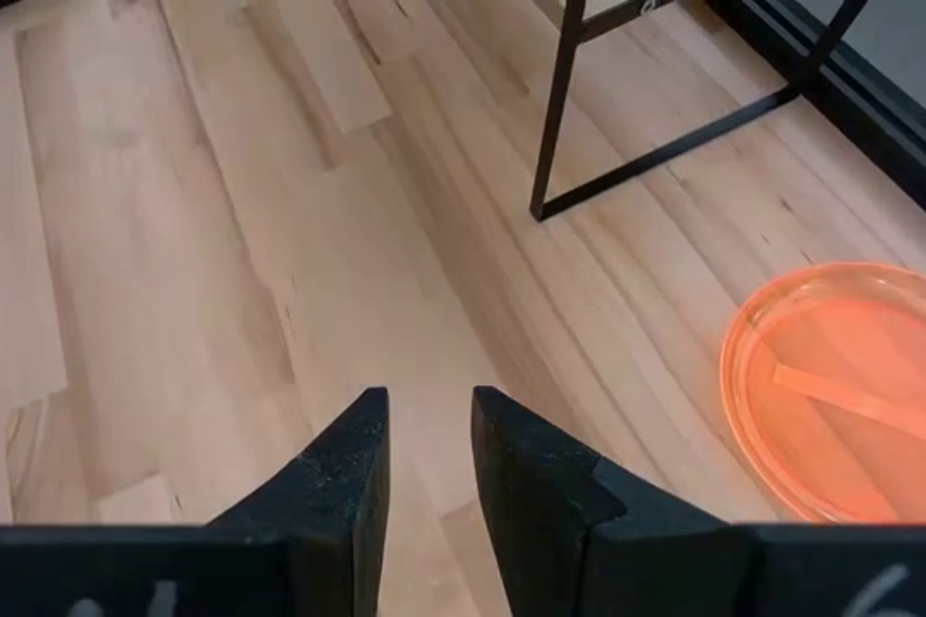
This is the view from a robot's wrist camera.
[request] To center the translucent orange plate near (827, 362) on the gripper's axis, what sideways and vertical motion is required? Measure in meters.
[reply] right: 0.23 m, down: 0.08 m
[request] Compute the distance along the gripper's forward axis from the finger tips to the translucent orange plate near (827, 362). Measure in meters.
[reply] 0.18 m
